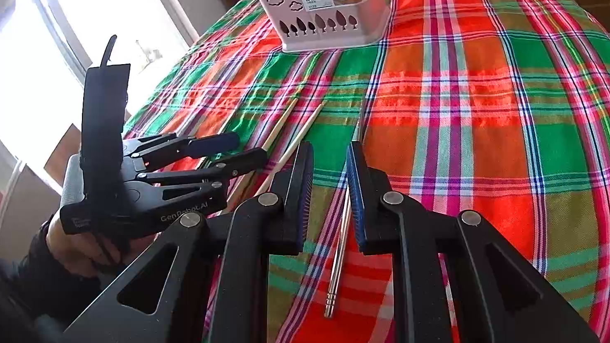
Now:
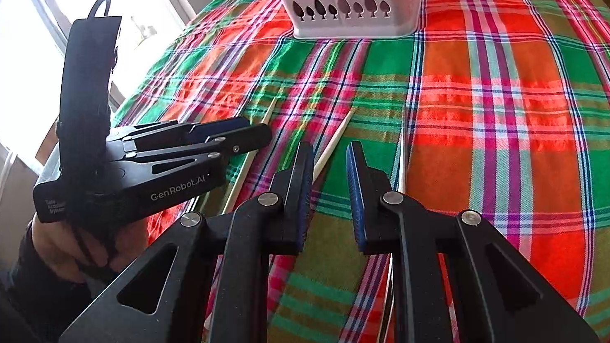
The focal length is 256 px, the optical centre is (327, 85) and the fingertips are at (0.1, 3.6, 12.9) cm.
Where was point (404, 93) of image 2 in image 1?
[365, 88]
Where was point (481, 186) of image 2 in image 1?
[423, 156]
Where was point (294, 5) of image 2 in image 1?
[280, 23]
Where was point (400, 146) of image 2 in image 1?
[357, 128]
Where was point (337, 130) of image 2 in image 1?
[309, 118]
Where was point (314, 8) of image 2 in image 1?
[296, 25]
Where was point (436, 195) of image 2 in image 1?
[384, 165]
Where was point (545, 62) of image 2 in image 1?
[494, 54]
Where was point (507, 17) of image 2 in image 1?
[465, 20]
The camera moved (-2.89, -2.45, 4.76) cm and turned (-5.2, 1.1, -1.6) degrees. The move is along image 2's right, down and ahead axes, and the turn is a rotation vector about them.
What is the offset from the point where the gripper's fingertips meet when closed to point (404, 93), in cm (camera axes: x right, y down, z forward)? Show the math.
Match in image 1: (365, 88)
Lens distortion: small
Without the rotation = (365, 88) rotated by (5.2, -1.1, 1.6) degrees = (360, 66)
Parallax in x = 360 - 404 = -44 px
Pixels from centre = 360 - 327 = 33 px
Depth = (focal length * move right - pixels from centre * move ahead) / parallax = (256 * (-2.89) - 33 * 4.76) / (-44) = (-739.84 - 157.08) / (-44) = -896.92 / (-44) = 20.4 cm
Right of the camera ≈ 6.4 cm
Down from the camera ≈ 0.6 cm
Offset = (right, down, depth) - fingertips = (6.4, 0.6, 20.4) - (0.1, 3.6, 12.9) = (6.3, -3.0, 7.5) cm
Is that point where the fingertips would close? no
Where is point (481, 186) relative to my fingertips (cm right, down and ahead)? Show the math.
Match in image 1: (423, 156)
Lens distortion: too large to triangulate
Depth ≈ 12.5 cm
Right of the camera ≈ 9.3 cm
Down from the camera ≈ 6.1 cm
Offset = (right, down, depth) - fingertips = (9.3, 6.1, 12.5) - (0.1, 3.6, 12.9) = (9.2, 2.5, -0.4) cm
Is that point where the fingertips would close? no
